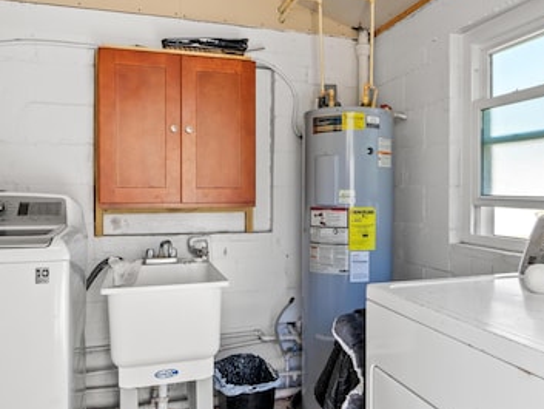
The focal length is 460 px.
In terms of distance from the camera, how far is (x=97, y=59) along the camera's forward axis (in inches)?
85.4

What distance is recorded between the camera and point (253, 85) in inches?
91.7

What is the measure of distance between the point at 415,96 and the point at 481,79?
14.5 inches

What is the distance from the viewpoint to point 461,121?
2079mm

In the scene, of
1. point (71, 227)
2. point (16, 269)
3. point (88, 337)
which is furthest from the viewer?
point (88, 337)

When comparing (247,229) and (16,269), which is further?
(247,229)

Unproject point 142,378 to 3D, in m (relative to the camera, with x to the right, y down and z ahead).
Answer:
(-0.48, 0.66, 1.77)

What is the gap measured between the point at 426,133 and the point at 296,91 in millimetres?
811

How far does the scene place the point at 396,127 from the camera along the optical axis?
248cm

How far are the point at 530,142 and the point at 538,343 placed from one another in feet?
4.45

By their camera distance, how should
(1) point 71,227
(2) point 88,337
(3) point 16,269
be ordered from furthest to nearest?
(2) point 88,337, (1) point 71,227, (3) point 16,269

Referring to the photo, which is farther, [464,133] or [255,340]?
[255,340]

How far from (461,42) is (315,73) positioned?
0.88 metres

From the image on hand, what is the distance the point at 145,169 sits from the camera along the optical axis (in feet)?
7.23

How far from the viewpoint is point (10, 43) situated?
2.29 m

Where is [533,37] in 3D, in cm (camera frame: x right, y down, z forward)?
(106, -67, 177)

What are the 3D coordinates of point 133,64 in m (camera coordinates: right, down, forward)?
(-0.65, -0.66, 2.18)

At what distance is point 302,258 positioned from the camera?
2.36m

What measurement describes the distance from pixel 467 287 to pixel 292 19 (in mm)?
2040

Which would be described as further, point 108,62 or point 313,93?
point 313,93

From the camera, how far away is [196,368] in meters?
1.83

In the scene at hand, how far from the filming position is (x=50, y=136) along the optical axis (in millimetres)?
2351

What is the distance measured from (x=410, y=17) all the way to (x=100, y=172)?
1.73 metres
